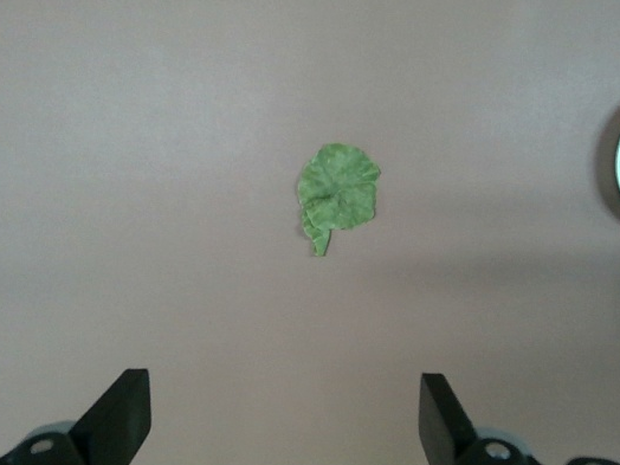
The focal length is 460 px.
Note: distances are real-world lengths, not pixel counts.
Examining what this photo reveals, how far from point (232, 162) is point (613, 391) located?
61.6 cm

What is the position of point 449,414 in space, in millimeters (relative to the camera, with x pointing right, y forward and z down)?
(37, 122, 49)

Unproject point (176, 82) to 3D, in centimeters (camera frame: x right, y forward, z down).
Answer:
(-17.3, 59.1, -19.5)

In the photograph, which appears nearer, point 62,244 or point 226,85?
point 226,85

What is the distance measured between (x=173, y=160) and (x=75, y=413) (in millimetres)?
403

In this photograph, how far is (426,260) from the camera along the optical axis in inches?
24.31

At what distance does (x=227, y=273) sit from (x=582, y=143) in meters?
0.499

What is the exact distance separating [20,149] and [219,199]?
0.277m

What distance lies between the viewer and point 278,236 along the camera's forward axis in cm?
62.0

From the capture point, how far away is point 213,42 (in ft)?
1.904

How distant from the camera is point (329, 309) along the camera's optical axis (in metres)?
0.634

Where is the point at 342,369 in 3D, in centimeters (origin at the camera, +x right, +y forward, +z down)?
(4.6, 64.8, 19.3)

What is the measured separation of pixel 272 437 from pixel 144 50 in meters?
0.562

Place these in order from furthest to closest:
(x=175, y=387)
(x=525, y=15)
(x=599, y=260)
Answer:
1. (x=175, y=387)
2. (x=599, y=260)
3. (x=525, y=15)

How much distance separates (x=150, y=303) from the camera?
64.3 centimetres

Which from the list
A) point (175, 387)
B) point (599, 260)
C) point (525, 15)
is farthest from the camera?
point (175, 387)

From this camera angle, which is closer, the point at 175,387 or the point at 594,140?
the point at 594,140

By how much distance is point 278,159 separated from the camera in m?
0.602

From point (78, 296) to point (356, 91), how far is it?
18.67 inches

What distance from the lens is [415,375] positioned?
645mm

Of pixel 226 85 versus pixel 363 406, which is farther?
pixel 363 406

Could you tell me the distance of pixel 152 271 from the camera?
635mm

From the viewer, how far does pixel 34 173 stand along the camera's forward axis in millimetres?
618
